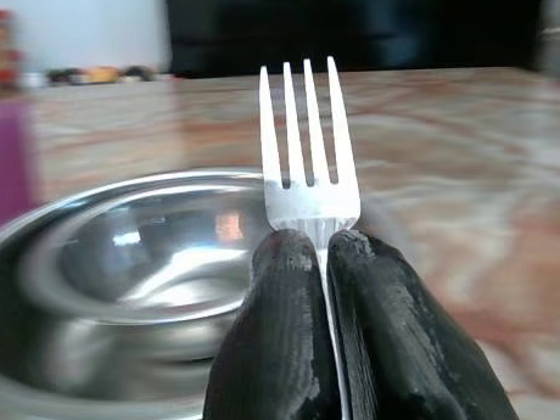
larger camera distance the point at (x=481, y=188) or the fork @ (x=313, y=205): The point at (x=481, y=188)
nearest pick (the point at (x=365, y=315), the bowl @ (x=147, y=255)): The point at (x=365, y=315)
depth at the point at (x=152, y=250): 22.3 cm
